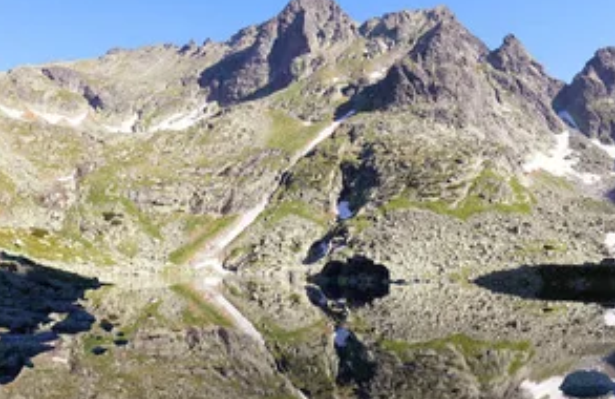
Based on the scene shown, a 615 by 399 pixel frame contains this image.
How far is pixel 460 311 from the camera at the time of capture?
7274 centimetres

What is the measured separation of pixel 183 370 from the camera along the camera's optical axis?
4101cm

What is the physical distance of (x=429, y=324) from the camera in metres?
63.2

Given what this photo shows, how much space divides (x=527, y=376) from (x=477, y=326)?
83.2 ft

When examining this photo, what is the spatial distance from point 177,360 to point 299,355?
9.90 meters

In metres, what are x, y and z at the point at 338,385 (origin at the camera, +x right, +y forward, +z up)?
(2.21, 36.72, -12.52)

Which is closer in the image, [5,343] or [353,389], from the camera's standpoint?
[353,389]

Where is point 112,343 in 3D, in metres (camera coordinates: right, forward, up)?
(-17.13, 52.38, -13.20)

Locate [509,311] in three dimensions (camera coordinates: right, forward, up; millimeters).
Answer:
(26736, 70684, -14953)

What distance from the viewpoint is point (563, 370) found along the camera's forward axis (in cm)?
3442

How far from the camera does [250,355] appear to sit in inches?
1876

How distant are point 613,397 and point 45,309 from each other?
72133 millimetres

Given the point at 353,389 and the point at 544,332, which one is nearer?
the point at 353,389

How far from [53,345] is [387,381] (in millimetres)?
30082

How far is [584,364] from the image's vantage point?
117 ft

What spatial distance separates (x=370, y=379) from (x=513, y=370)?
32.8 feet

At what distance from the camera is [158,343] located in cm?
5323

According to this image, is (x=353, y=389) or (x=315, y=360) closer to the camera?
(x=353, y=389)

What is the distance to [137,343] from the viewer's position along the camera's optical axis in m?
53.0

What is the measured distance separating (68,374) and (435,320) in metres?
41.6

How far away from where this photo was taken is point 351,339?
5651cm
